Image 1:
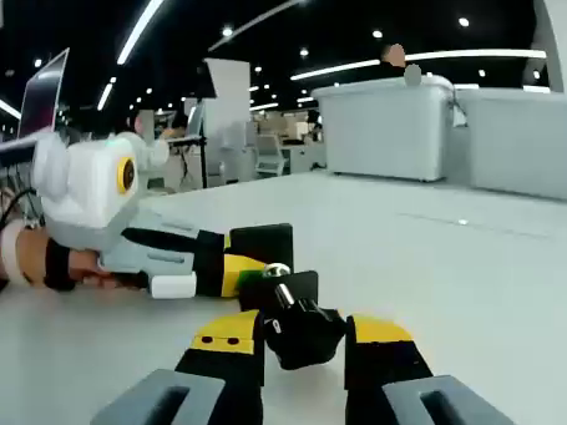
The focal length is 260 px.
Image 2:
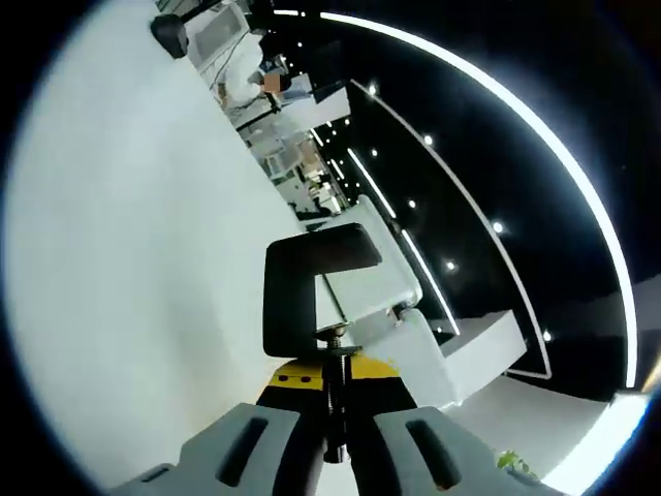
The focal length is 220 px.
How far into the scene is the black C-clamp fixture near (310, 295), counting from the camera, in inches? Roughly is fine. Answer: 5 inches
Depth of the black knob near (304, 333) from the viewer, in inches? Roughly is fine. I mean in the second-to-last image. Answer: 4 inches
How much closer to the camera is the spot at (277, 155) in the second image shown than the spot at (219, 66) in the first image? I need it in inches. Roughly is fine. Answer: 42 inches
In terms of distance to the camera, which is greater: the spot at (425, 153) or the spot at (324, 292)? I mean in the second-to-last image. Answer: The spot at (425, 153)
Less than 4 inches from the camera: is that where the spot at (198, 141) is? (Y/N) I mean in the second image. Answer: N
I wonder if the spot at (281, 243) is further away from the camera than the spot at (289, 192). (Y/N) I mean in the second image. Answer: N
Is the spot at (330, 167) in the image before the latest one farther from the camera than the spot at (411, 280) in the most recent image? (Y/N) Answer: Y
